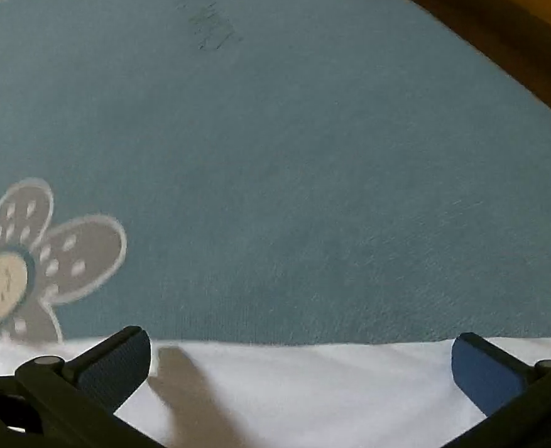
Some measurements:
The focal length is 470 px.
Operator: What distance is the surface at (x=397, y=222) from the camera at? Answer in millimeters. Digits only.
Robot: 186
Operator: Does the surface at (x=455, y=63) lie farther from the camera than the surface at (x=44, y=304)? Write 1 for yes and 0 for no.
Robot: 1
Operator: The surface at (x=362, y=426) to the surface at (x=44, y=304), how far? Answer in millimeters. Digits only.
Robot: 149
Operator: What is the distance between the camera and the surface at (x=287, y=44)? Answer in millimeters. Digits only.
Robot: 291
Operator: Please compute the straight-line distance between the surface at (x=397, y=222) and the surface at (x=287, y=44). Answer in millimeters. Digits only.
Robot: 163
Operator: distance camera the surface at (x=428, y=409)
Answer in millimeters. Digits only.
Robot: 127
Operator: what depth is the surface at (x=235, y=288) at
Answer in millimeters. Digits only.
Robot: 182
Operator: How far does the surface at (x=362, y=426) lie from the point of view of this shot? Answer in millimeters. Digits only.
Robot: 128
